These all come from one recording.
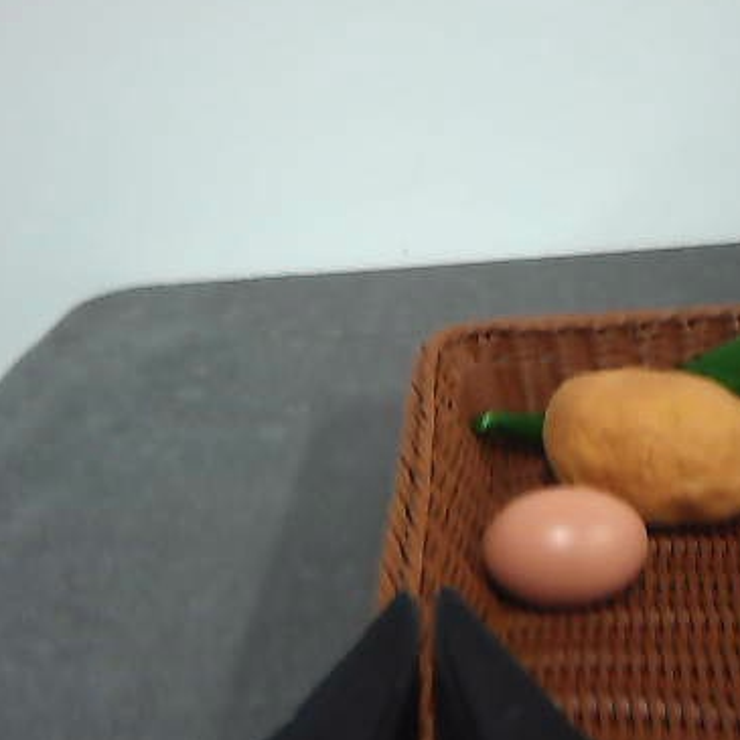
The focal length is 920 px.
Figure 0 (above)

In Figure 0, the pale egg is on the right.
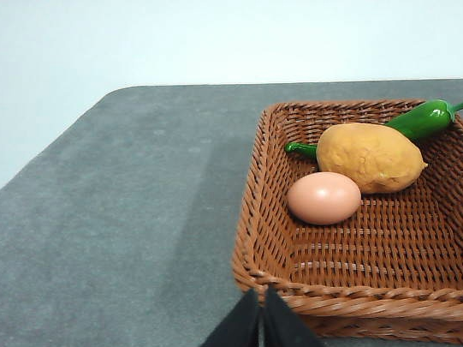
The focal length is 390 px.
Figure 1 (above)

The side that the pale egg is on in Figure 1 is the right.
